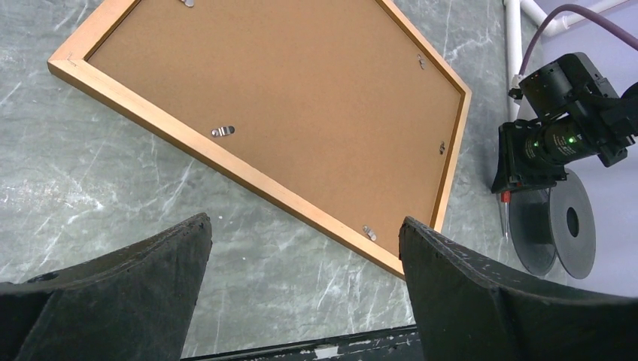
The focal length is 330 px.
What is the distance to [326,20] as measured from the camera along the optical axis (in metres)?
0.389

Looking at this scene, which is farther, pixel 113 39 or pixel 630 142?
pixel 630 142

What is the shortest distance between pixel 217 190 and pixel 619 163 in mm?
804

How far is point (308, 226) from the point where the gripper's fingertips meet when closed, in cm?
19.9

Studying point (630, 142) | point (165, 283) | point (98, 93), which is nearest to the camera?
point (165, 283)

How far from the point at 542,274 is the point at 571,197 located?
0.514 feet

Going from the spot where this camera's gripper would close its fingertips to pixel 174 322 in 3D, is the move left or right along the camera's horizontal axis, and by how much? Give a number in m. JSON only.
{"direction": "left", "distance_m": 0.043}

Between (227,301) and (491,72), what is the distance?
0.623 meters

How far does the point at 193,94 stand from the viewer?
287 millimetres

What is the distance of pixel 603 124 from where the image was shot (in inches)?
14.10

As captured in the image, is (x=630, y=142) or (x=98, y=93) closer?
(x=98, y=93)

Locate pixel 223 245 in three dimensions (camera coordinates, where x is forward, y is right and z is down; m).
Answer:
(0.295, -0.086, 0.057)

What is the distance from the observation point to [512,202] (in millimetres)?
588

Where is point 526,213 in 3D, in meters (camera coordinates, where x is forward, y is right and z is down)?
(0.605, 0.391, 0.059)

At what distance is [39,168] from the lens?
22.9 cm

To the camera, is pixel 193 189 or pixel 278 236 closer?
pixel 193 189

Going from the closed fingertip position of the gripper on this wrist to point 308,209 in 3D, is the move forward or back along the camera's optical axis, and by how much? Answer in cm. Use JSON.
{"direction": "forward", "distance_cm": 17.8}

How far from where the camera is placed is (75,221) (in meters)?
0.237

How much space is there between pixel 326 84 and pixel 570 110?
0.287 m

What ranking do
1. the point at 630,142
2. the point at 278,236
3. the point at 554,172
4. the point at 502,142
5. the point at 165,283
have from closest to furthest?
the point at 165,283 → the point at 278,236 → the point at 630,142 → the point at 554,172 → the point at 502,142

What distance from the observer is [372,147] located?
0.401 metres

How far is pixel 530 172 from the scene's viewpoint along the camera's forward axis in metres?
0.469

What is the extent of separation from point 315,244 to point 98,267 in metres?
0.274

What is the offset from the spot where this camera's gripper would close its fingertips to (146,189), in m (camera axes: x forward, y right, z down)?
(0.116, -0.135, -0.012)

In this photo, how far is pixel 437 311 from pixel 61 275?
10.4 centimetres

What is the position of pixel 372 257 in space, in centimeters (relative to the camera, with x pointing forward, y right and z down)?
(36.8, 6.1, 8.5)

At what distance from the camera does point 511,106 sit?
2.071ft
